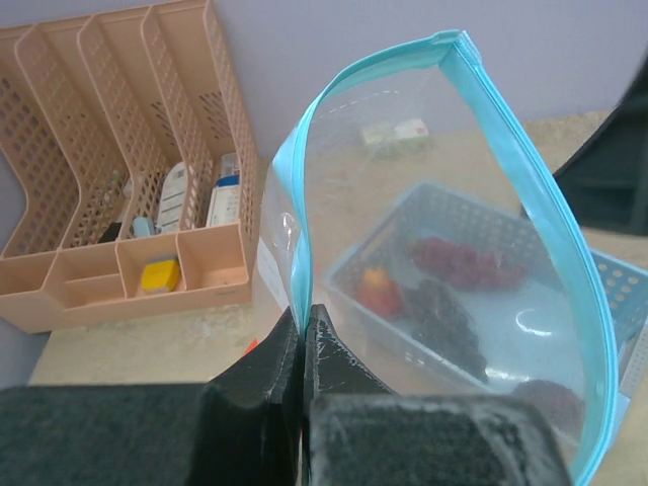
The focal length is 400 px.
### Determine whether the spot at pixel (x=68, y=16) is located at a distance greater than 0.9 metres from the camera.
No

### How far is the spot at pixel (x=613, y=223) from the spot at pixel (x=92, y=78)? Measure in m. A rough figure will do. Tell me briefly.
Approximately 0.59 metres.

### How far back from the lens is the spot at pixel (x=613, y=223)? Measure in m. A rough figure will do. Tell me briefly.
Its depth is about 0.20 metres.

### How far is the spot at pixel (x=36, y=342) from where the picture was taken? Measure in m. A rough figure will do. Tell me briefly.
Somewhere near 0.54 metres.

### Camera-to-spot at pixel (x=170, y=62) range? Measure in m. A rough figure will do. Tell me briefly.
I'd say 0.57 metres.

